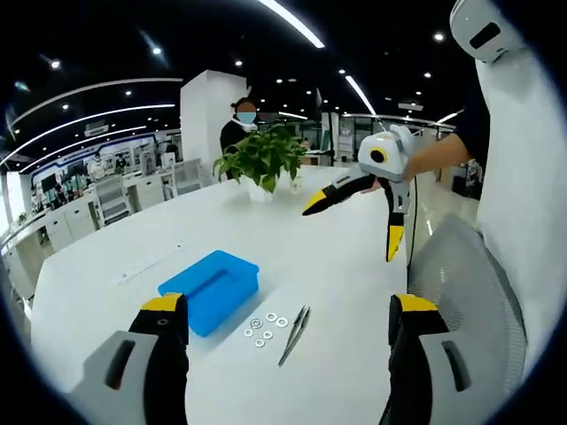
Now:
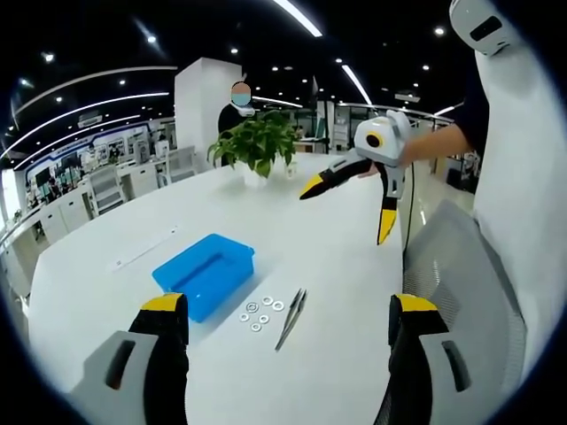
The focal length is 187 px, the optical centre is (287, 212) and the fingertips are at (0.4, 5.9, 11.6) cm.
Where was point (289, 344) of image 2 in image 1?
[292, 359]
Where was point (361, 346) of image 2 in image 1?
[363, 361]
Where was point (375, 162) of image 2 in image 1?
[378, 178]
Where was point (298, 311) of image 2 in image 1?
[301, 327]
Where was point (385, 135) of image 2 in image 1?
[389, 150]
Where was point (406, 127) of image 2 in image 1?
[409, 140]
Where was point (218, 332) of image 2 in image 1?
[222, 347]
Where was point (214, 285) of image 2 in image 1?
[219, 301]
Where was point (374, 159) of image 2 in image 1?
[377, 175]
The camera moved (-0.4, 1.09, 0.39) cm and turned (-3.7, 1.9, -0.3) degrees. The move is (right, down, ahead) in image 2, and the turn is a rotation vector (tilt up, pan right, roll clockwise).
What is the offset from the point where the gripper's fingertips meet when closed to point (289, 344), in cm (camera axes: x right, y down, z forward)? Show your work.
Same point in image 1: (292, 359)
Lens distortion: too large to triangulate
Estimated depth ~ 20.9 cm
Right of the camera ~ 0.3 cm
Down from the camera ~ 18.0 cm
From the fingertips = (right, down, depth) - fingertips = (0.3, 18.0, 20.9) - (0.4, 5.9, 11.6) = (-0.1, 12.1, 9.3) cm
Between the fingers? no
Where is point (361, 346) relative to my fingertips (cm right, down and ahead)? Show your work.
Same point in image 1: (363, 361)
Lens distortion: too large to triangulate
Estimated depth ~ 19.3 cm
Right of the camera ~ 10.3 cm
Down from the camera ~ 18.4 cm
From the fingertips = (right, down, depth) - fingertips = (10.3, 18.4, 19.3) - (0.4, 5.9, 11.6) = (9.9, 12.5, 7.7) cm
Between the fingers? no
